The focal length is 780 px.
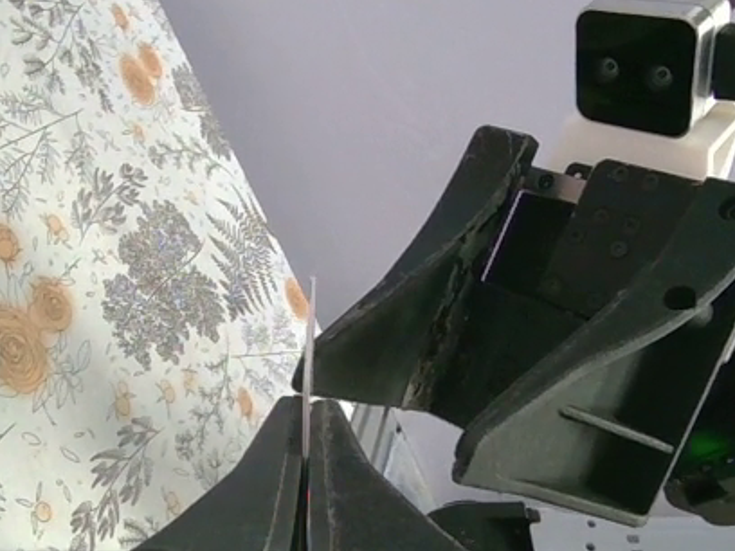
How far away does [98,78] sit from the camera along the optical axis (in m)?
0.52

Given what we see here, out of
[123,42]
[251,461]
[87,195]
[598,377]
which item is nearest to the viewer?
[251,461]

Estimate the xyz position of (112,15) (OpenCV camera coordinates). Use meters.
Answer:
(-0.190, -0.193, 0.574)

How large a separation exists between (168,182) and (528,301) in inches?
14.38

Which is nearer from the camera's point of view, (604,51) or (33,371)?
(604,51)

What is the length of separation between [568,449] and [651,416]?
37 millimetres

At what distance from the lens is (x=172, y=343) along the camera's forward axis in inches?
19.09

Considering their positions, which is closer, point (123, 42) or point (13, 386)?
point (13, 386)

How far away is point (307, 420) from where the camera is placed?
0.413 ft

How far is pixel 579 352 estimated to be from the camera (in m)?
0.20

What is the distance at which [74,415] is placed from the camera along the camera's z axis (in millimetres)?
375

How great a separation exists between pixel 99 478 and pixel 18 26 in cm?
27.3

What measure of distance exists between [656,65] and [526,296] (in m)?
0.09

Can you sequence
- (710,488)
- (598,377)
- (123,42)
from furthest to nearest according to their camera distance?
1. (123,42)
2. (710,488)
3. (598,377)

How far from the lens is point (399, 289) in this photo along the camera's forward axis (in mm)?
229

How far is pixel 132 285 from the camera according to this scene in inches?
18.34

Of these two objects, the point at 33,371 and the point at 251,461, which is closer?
the point at 251,461

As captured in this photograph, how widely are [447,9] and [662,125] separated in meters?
0.46

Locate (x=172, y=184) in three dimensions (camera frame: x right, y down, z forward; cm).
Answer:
(-14.4, -6.6, 56.4)

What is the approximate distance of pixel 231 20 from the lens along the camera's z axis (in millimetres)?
710

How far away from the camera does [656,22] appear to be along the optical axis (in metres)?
0.25

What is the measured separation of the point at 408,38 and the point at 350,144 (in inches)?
4.27

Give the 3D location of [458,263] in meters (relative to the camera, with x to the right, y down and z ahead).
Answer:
(0.028, -0.003, 0.248)
